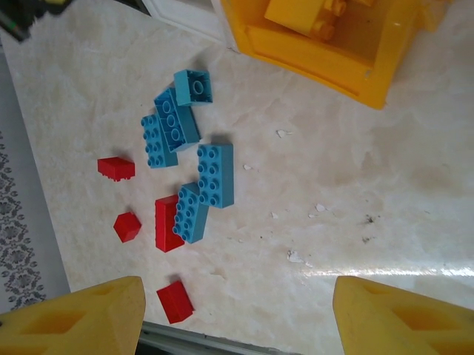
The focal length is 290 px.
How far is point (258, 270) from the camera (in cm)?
30.4
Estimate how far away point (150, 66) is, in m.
0.356
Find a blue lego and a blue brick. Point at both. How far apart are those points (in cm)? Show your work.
Blue lego: at (216, 157), depth ≈ 28.6 cm
Blue brick: at (160, 157), depth ≈ 34.4 cm
Difference in the image plane ≈ 7.1 cm
Depth difference = 34.4 − 28.6 = 5.8 cm
Total distance = √(difference in the image plane² + depth difference²) = √(7.1² + 5.8²) = 9.2 cm
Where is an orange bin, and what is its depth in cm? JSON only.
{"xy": [349, 44], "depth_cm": 20.8}
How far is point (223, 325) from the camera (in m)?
0.356
